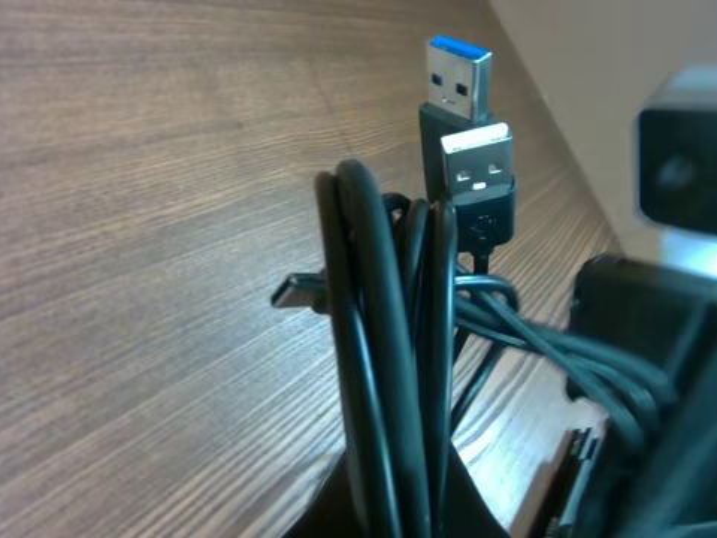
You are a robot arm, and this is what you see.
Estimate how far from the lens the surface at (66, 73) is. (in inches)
Approximately 11.4 in

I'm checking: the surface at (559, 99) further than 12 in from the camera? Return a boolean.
True

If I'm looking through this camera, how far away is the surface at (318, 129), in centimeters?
Approximately 40.3 cm

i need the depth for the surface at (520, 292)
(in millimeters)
Approximately 512 mm

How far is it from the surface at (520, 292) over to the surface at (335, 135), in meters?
Approximately 0.258 m

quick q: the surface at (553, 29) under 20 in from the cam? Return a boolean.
False

